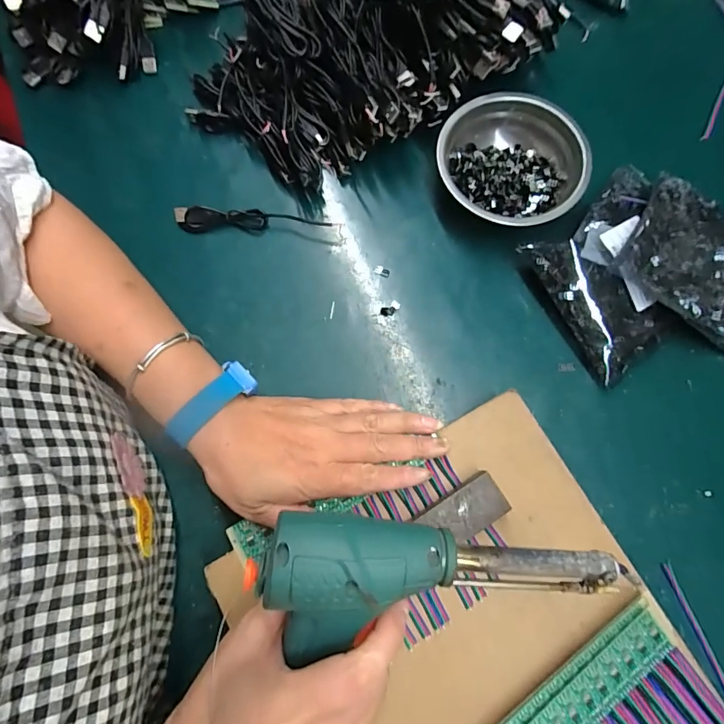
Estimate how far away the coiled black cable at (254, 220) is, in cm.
39.7
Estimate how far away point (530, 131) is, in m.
0.380
